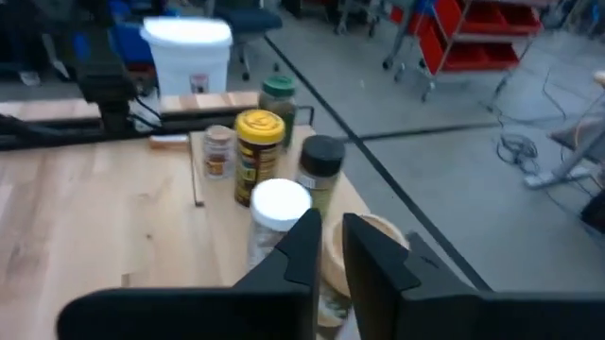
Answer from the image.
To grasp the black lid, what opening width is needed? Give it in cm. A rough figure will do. Approx. 4 centimeters.
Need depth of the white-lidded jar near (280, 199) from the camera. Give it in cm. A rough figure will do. Approx. 23 centimeters.
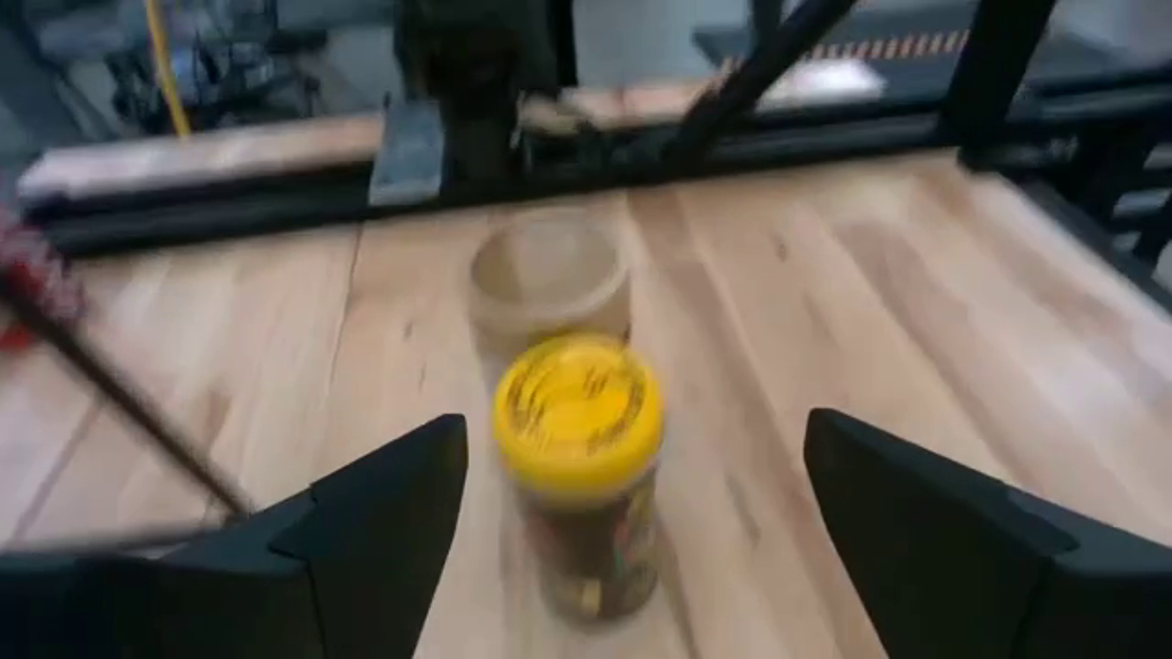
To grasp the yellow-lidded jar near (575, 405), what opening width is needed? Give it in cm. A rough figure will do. Approx. 4 centimeters.
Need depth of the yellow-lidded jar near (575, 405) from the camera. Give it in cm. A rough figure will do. Approx. 16 centimeters.
